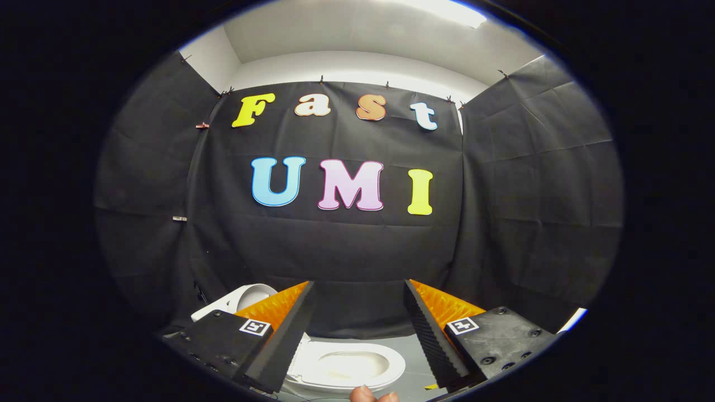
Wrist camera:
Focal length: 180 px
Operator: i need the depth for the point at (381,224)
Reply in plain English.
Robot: The point at (381,224) lies at roughly 1008 mm from the camera.
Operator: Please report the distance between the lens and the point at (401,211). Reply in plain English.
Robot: The depth of the point at (401,211) is 1030 mm.
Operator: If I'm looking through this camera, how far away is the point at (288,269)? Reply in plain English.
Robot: Along the camera's viewing axis, the point at (288,269) is 923 mm out.
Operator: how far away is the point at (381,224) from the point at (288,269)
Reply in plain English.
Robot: The straight-line distance between the point at (288,269) and the point at (381,224) is 626 mm.
